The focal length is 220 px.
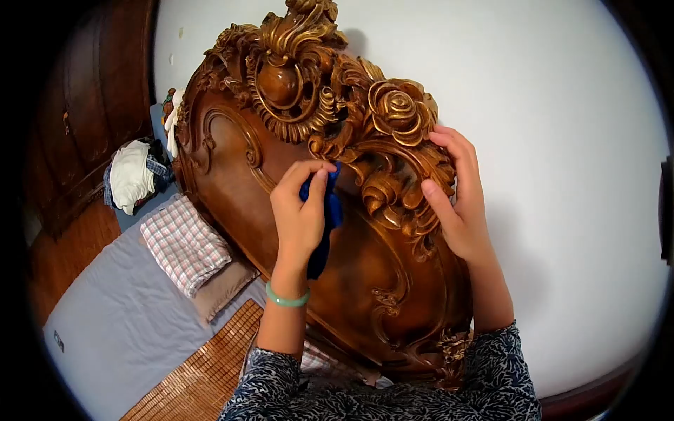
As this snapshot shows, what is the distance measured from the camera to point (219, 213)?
97.1cm

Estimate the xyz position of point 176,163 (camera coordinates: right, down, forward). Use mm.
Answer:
(-1057, -289, 997)

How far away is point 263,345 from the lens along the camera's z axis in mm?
295

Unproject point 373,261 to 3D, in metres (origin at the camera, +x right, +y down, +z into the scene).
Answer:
(0.058, 0.111, 0.455)

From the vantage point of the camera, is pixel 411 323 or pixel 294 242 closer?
pixel 294 242

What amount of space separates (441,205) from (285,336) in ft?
0.957

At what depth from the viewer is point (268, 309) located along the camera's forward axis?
0.935 ft

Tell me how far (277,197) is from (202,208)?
4.014 feet

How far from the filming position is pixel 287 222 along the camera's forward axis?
0.239 meters

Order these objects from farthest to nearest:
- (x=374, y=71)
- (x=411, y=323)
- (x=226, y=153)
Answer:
1. (x=226, y=153)
2. (x=411, y=323)
3. (x=374, y=71)

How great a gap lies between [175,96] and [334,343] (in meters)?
1.401

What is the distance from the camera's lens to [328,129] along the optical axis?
0.319 m

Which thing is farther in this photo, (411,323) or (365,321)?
(365,321)

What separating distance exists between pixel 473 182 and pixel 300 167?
7.74 inches

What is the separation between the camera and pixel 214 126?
0.571 meters

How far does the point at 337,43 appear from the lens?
237 mm

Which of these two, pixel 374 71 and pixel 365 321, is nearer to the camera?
pixel 374 71

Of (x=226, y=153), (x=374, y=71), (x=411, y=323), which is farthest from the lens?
(x=226, y=153)

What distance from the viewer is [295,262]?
24.9cm

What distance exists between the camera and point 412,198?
0.265m

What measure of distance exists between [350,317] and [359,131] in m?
0.659

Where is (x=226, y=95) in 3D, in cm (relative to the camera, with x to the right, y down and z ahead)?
(-32.9, -31.5, 46.0)

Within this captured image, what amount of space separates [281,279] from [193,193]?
1284 millimetres
